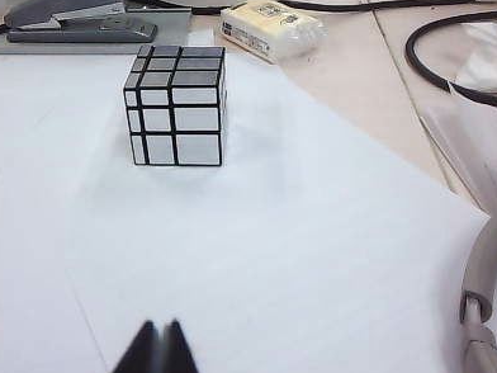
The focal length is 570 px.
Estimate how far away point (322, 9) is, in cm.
56.7
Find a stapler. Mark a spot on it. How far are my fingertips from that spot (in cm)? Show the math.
Where the fingertips would meet: at (160, 329), depth ≈ 9.6 cm
Stapler: at (67, 14), depth ≈ 51.4 cm
Ahead = object depth - fingertip depth = 51.4 - 9.6 = 41.8 cm
Right of the fingertips ≈ -12.1 cm
Down from the fingertips ≈ -11.8 cm
Distance = sqrt(ahead^2 + right^2 + down^2) = sqrt(41.8^2 + (-12.1)^2 + (-11.8)^2) = 45.1 cm
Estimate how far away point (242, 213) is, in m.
0.326
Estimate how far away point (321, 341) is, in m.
0.254
